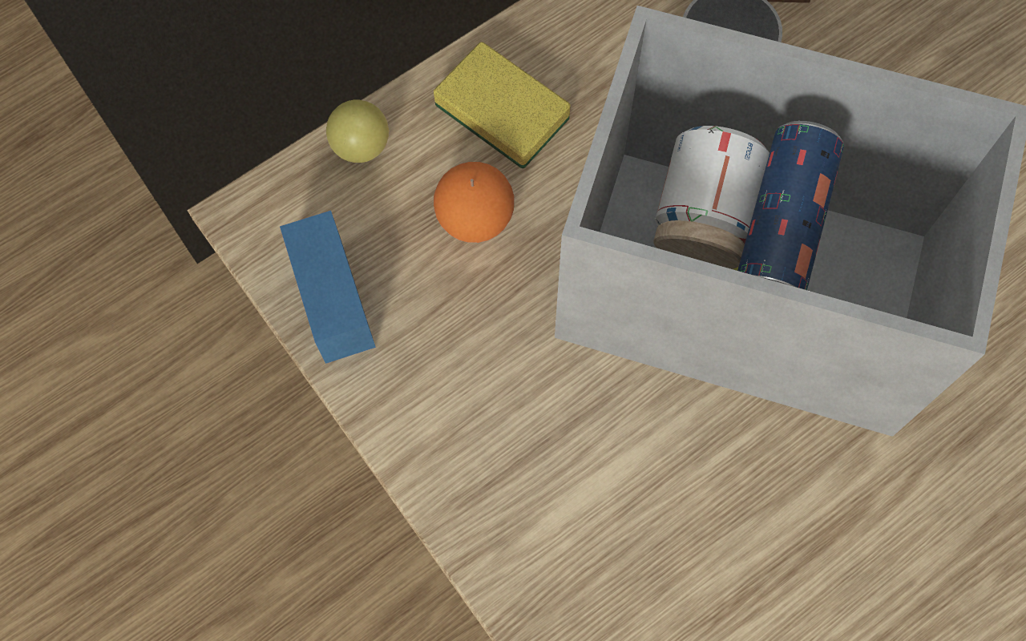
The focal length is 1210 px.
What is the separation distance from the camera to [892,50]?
116.2cm

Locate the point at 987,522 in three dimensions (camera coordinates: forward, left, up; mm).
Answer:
(1006, -393, -168)

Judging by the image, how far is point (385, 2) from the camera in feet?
5.22

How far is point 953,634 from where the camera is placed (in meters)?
0.97

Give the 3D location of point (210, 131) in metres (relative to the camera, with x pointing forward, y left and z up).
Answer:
(1.576, 0.393, 0.246)

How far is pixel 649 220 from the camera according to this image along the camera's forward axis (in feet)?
3.61

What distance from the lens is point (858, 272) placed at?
108.0cm

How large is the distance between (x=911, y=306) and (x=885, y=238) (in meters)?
0.07

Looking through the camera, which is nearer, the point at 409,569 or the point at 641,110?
the point at 641,110

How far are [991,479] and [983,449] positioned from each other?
0.03 meters

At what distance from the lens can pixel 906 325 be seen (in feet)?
2.73

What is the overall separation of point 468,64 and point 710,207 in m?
0.33

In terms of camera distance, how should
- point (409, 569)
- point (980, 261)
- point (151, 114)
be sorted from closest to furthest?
point (980, 261), point (151, 114), point (409, 569)

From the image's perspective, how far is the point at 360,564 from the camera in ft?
5.50

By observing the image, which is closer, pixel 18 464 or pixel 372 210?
pixel 372 210

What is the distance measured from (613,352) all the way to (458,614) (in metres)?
0.72

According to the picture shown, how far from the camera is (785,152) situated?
91.3cm
